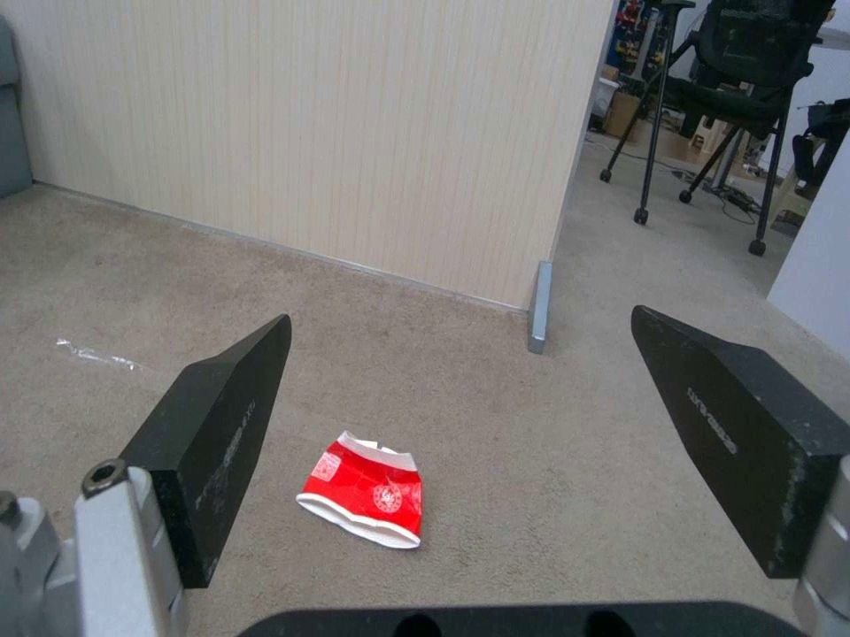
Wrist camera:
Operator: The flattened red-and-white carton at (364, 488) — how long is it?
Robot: about 15.6 centimetres
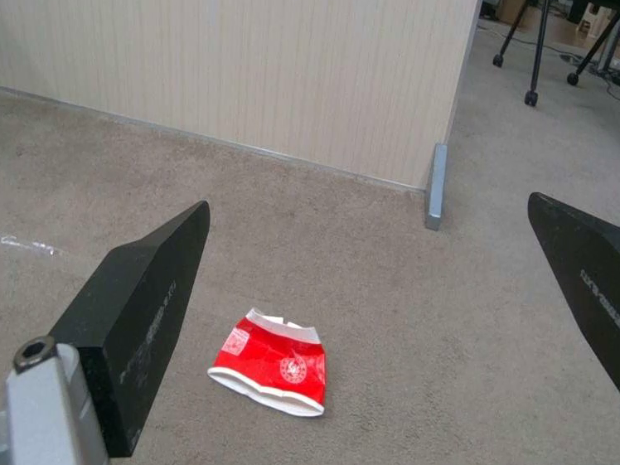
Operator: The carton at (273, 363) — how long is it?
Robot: about 15.6 centimetres
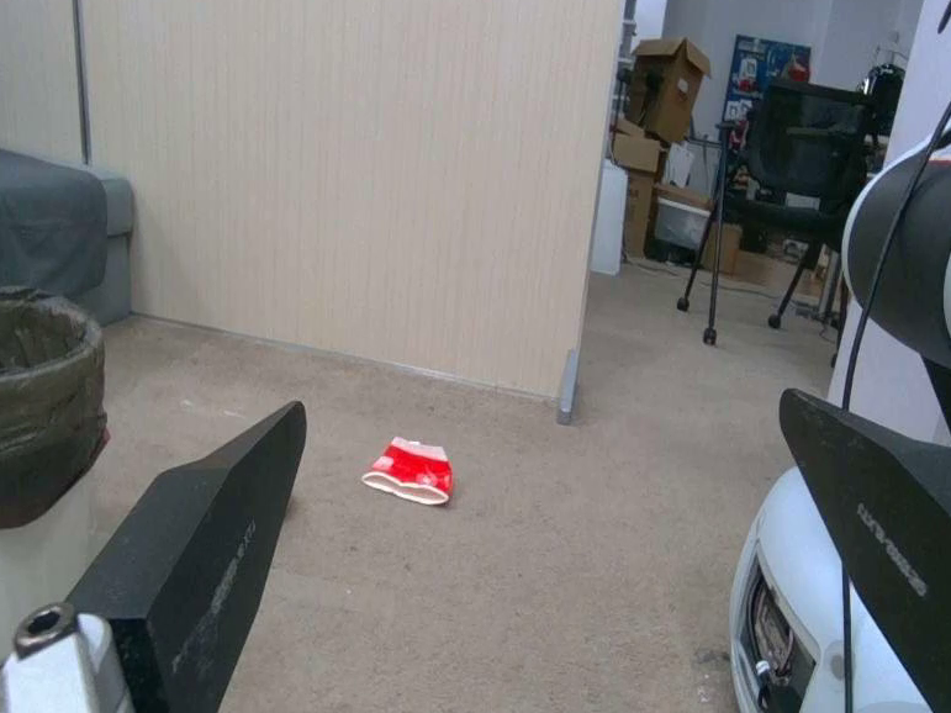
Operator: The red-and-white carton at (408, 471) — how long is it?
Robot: about 15.1 centimetres
